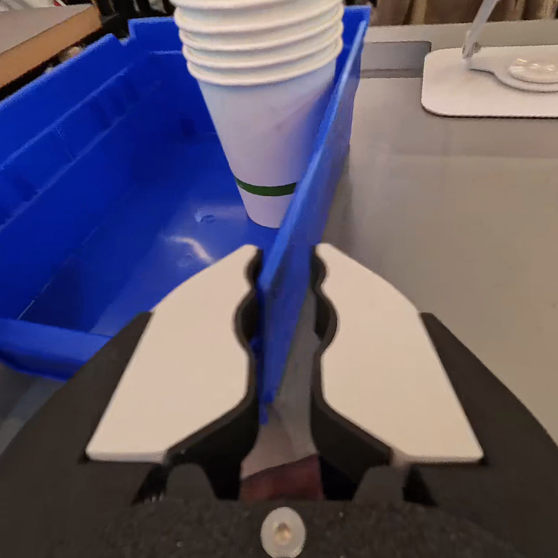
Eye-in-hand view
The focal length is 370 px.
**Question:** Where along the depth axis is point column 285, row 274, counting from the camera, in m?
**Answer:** 0.140 m

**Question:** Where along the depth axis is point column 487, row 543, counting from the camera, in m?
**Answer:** 0.048 m

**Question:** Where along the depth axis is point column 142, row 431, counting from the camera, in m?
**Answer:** 0.067 m

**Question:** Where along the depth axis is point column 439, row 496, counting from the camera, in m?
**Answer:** 0.057 m

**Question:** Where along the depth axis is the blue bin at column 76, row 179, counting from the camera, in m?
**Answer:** 0.287 m

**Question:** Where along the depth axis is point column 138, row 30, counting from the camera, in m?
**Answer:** 0.332 m

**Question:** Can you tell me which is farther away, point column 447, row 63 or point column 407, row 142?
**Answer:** point column 447, row 63

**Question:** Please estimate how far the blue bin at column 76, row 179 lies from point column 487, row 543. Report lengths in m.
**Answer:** 0.320 m

